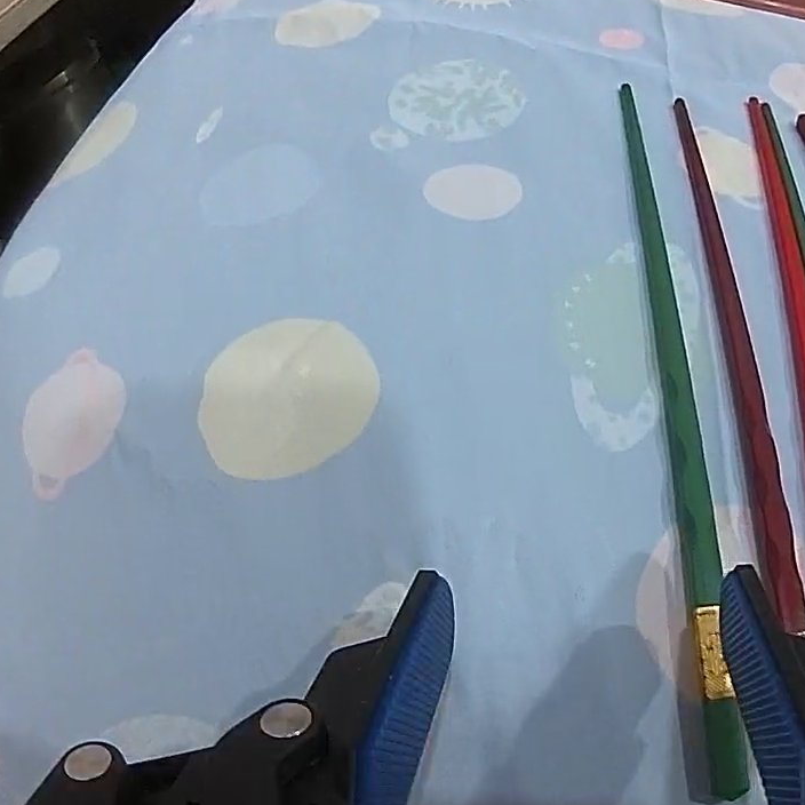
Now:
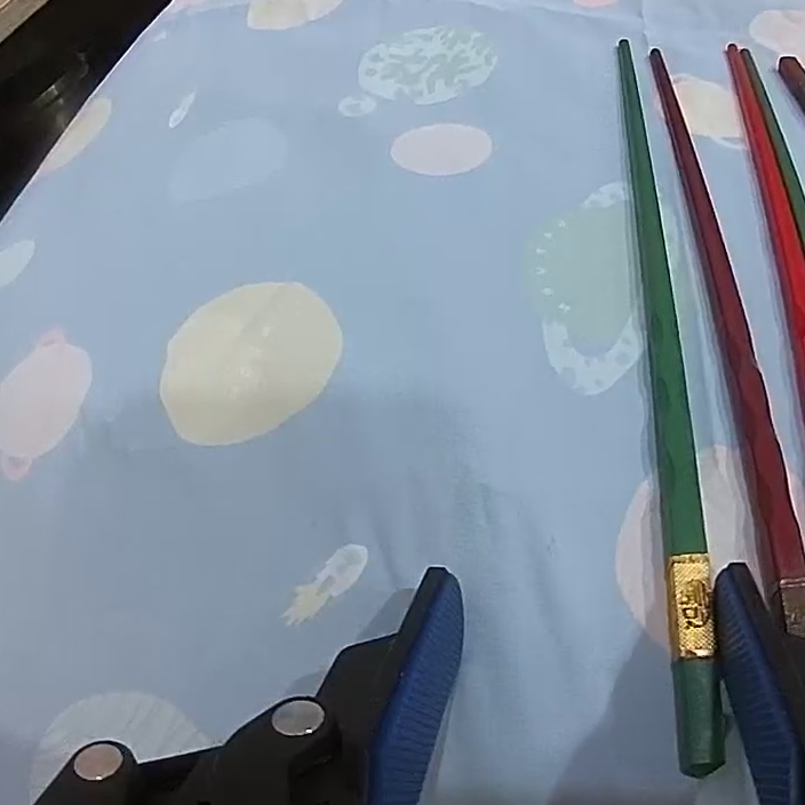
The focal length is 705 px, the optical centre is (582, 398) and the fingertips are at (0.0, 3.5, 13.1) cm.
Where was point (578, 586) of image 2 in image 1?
[602, 630]
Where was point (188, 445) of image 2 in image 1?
[226, 478]
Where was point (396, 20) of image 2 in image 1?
[425, 48]
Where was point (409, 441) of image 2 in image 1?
[441, 488]
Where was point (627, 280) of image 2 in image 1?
[646, 338]
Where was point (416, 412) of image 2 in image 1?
[447, 458]
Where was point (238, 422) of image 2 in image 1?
[277, 459]
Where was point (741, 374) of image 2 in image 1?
[754, 438]
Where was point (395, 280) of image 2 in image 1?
[428, 326]
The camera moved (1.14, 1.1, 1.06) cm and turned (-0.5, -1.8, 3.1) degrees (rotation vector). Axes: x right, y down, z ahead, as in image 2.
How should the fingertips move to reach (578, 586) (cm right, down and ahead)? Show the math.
Same point in image 1: (602, 630)
Lens distortion: small
Corrected for the turn = (602, 630) rotated by (0.5, 1.8, -3.1) degrees = (636, 622)
Shift in x = 636 - 578 = 58 px
Pixels from centre = 636 - 582 = 54 px
Depth = (focal length * move right - pixels from centre * move ahead) / shift = (705 * 1.14 - 54 * 1.06) / 58 = (803.7 - 57.24) / 58 = 746.46 / 58 = 12.9 cm
Right of the camera = (x - centre x) * depth / focal length = (578 - 582) * 12.9 / 705 = -0.1 cm
Down from the camera = (y - centre y) * depth / focal length = (586 - 398) * 12.9 / 705 = 3.4 cm
From the fingertips = (right, down, depth) - fingertips = (-0.1, 3.4, 12.9) - (0.0, 3.5, 13.1) = (-0.1, -0.1, -0.2) cm
If I closed now, would that point be between the fingertips? yes
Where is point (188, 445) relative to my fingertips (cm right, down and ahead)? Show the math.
Same point in image 1: (226, 478)
Lens distortion: too large to triangulate
Depth by eye: about 13.9 cm
Right of the camera: about -8.8 cm
Down from the camera: about 1.0 cm
From the fingertips = (right, down, depth) - fingertips = (-8.8, 1.0, 13.9) - (0.0, 3.5, 13.1) = (-8.8, -2.5, 0.8) cm
If I closed now, would that point be between the fingertips? no
